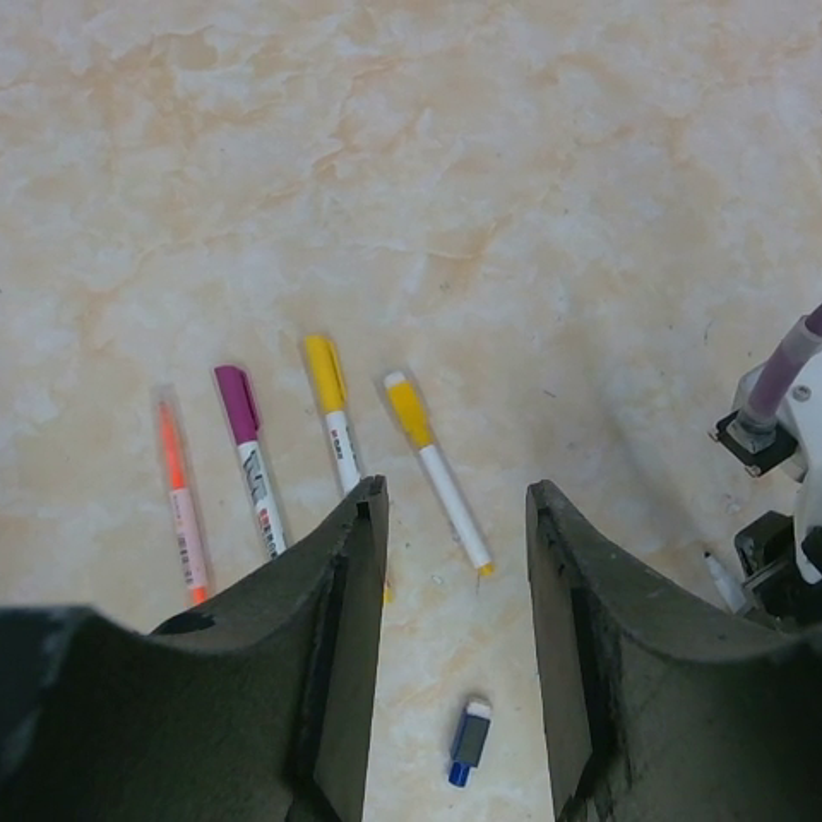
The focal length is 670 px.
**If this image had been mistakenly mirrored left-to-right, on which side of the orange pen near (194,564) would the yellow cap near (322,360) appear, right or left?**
left

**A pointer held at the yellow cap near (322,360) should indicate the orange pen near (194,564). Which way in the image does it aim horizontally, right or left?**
left

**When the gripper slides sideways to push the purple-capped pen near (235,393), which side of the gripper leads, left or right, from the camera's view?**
left

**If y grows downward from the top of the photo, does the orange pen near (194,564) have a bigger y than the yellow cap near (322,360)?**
yes

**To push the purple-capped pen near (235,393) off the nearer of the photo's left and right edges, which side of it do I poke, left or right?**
right

